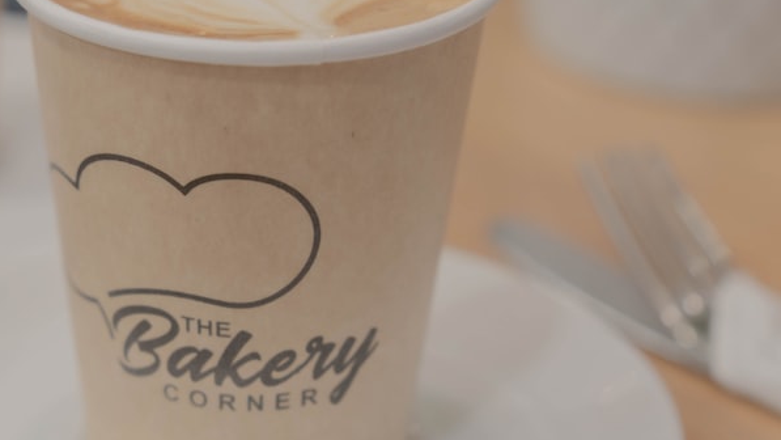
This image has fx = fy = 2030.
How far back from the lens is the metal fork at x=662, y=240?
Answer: Depth: 47.5 centimetres.
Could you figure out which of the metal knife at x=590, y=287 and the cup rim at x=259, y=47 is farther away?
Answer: The metal knife is the farther one.
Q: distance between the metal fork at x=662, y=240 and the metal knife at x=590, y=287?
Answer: Somewhere around 2.6 centimetres.
